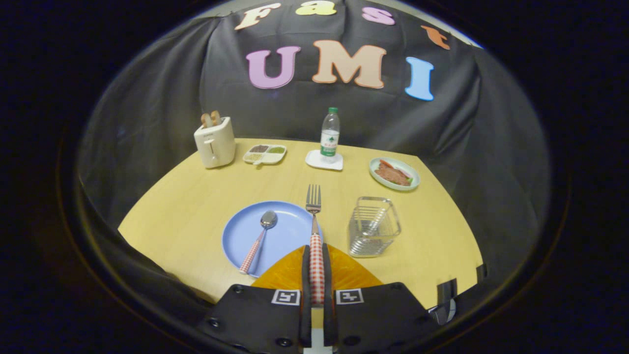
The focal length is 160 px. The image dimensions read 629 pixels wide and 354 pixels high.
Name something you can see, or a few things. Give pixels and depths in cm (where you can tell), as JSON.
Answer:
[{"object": "plate", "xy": [245, 231], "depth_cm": 31.6}, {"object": "holder", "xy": [373, 227], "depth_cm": 33.3}, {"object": "fork", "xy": [314, 231]}]

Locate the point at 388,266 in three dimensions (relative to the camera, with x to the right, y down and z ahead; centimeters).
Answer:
(14.3, 19.5, 26.5)

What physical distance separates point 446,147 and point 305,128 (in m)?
0.839

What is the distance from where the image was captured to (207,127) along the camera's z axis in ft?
1.577

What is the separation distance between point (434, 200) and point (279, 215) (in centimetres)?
49.4

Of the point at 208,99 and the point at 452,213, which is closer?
the point at 452,213

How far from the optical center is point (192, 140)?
855mm

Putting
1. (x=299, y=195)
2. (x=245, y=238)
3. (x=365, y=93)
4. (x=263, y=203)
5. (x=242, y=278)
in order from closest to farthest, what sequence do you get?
(x=242, y=278)
(x=245, y=238)
(x=263, y=203)
(x=299, y=195)
(x=365, y=93)

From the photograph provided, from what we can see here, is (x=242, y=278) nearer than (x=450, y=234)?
Yes

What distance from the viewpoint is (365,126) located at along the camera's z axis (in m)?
0.760

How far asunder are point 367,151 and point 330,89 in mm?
400

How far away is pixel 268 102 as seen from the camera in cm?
72.8

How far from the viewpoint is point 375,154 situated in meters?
0.711

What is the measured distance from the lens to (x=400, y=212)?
40.2cm

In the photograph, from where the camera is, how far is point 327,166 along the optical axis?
57.5 centimetres

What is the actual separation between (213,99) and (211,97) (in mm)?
26

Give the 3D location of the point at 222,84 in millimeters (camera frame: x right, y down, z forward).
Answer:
(-569, -670, 645)

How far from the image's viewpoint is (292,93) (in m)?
0.687
